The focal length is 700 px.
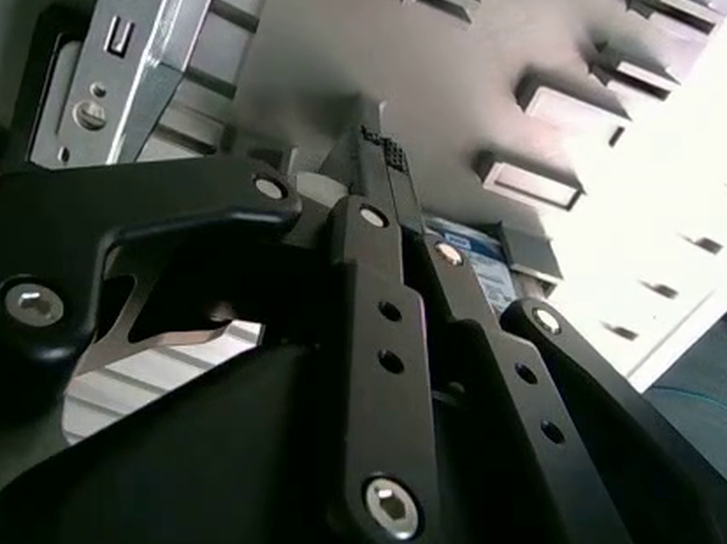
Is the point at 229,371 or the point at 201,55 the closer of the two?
the point at 229,371

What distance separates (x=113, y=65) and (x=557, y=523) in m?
0.164

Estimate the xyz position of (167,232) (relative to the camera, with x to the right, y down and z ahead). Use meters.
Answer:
(-0.027, -0.006, 0.095)

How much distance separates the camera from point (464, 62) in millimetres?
356

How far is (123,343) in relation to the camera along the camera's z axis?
0.328 ft

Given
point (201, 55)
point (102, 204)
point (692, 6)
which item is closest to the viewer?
point (102, 204)

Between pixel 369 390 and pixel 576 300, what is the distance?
404mm

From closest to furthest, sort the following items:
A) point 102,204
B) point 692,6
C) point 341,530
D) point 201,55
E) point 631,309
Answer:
point 341,530, point 102,204, point 692,6, point 201,55, point 631,309

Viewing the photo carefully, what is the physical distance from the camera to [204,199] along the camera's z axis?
103 millimetres

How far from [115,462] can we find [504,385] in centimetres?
5.0

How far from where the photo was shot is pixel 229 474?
0.070 m

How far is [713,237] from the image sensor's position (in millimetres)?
434

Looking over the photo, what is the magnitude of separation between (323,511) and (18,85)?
0.188 m

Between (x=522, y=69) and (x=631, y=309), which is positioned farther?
(x=631, y=309)

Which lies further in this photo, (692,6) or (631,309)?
(631,309)

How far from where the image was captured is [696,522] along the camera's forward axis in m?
0.092

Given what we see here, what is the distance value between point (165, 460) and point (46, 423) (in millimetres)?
17

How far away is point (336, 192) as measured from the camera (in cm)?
14.1

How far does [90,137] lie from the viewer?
19.8 centimetres

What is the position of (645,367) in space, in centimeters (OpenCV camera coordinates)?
(19.3, 6.5, 49.7)

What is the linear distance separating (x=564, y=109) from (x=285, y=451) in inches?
12.81

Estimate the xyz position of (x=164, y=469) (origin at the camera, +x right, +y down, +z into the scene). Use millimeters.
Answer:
(-19, 19, 67)

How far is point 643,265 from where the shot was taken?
0.445 meters
